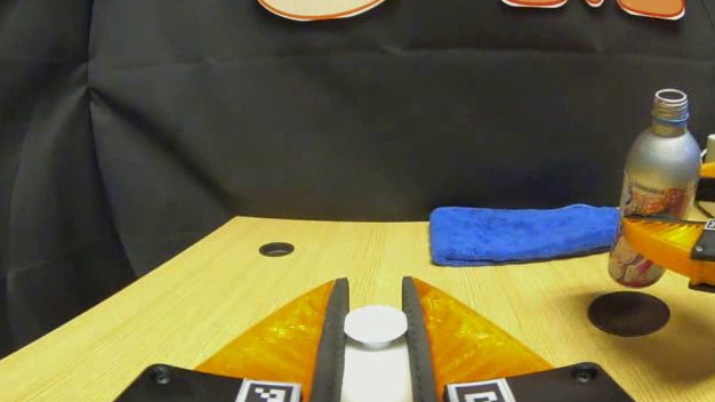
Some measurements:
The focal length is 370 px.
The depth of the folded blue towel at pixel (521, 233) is 51.3 cm.
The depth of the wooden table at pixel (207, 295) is 42.2 cm.
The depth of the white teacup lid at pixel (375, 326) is 11.8 cm.
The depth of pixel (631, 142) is 50.2 cm.
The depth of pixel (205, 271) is 48.7 cm.
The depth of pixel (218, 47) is 53.5 cm.
